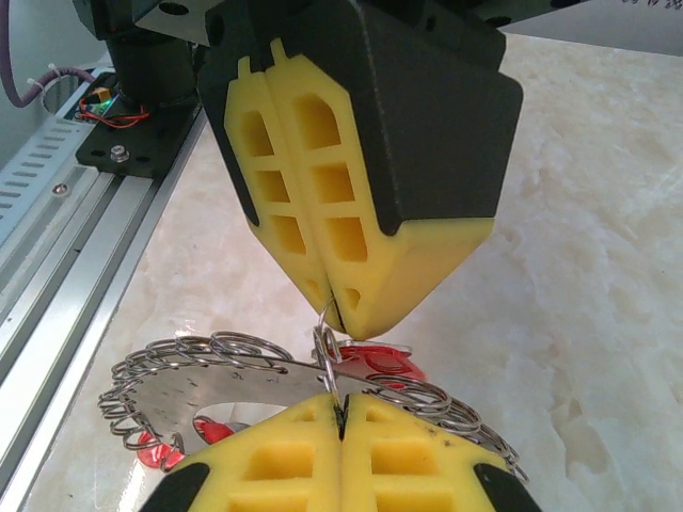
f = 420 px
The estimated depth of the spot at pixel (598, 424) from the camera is 23.9cm.
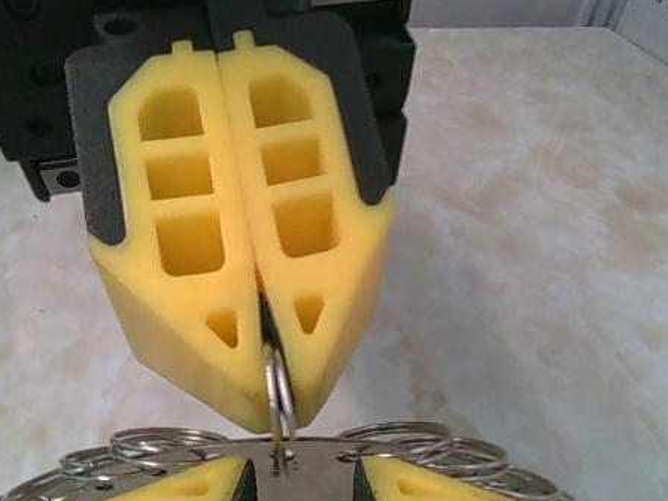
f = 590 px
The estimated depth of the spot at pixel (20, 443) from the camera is 25.0cm.
